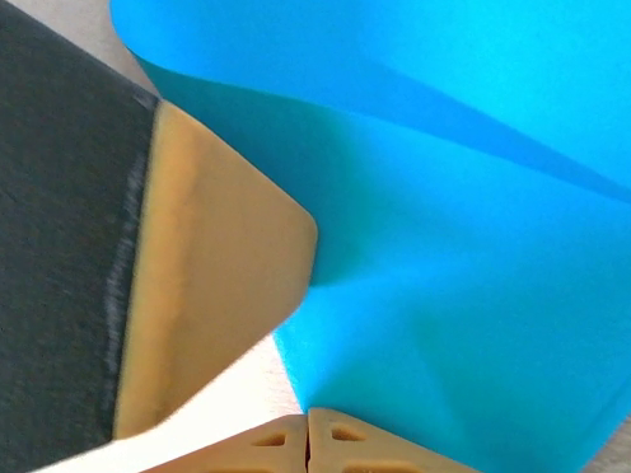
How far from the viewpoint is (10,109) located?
1.69 inches

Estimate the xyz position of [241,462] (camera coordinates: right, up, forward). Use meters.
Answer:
(-0.011, -0.033, 0.071)

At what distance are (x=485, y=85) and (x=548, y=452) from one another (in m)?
0.052

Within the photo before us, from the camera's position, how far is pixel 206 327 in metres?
0.057

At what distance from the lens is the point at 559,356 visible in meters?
0.067

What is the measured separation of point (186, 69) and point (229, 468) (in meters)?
0.067

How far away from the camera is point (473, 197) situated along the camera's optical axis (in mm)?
68

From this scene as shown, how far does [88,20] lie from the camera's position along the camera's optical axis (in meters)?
0.104

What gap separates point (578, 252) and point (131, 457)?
12.4 centimetres

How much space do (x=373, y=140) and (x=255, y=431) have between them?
0.164 ft

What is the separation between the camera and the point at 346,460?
2.79 inches

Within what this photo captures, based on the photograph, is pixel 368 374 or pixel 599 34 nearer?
pixel 599 34

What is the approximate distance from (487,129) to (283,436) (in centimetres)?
5.6

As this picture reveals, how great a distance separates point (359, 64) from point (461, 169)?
0.84 inches

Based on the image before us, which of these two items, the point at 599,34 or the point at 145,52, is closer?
the point at 599,34

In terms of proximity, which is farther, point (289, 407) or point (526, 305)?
point (289, 407)

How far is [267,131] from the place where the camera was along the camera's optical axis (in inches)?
3.29

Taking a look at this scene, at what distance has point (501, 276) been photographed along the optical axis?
69 mm

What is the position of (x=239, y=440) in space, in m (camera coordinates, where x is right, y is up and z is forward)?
(-0.012, -0.032, 0.078)

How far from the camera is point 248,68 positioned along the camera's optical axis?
0.272 ft

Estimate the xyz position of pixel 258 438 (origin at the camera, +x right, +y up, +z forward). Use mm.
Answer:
(-9, -32, 79)
